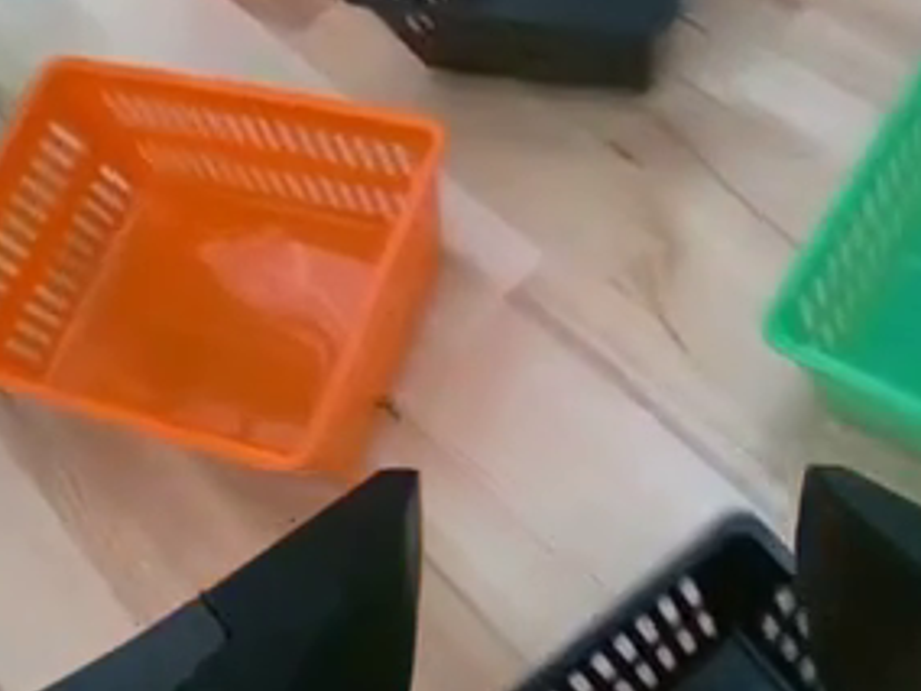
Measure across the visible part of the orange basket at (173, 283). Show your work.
Actual span: about 12.0 cm
Edge pixels: (127, 422), (233, 85)
Span in the image = sqrt((233 - 127)^2 + (422 - 85)^2) = 353 px
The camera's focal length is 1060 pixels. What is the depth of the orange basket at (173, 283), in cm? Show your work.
Depth = focal length * actual span / span in the image = 1060 * 12.0 / 353 = 36.0 cm
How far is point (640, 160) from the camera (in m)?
0.363
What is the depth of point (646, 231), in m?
0.350
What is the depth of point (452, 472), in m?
0.328
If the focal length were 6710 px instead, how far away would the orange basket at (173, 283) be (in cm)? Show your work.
Depth = focal length * actual span / span in the image = 6710 * 12.0 / 353 = 228.1 cm
